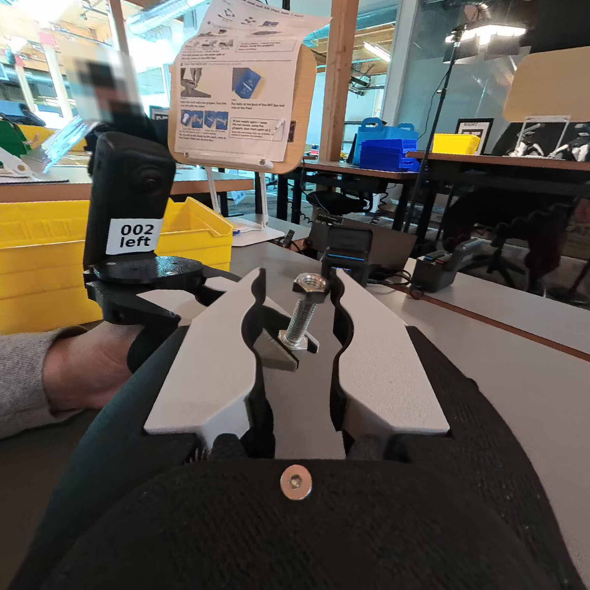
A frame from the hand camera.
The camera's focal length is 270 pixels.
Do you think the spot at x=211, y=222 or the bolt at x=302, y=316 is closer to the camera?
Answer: It looks like the bolt at x=302, y=316 is nearer.
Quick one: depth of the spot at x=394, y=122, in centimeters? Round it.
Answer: About 341cm from the camera.
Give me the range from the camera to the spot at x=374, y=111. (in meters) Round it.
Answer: Roughly 3.98m from the viewpoint.
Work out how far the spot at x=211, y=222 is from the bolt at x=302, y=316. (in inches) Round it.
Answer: It's about 13in.
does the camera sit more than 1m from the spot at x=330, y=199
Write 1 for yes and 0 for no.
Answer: 1
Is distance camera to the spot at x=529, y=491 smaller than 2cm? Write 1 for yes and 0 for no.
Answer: 0
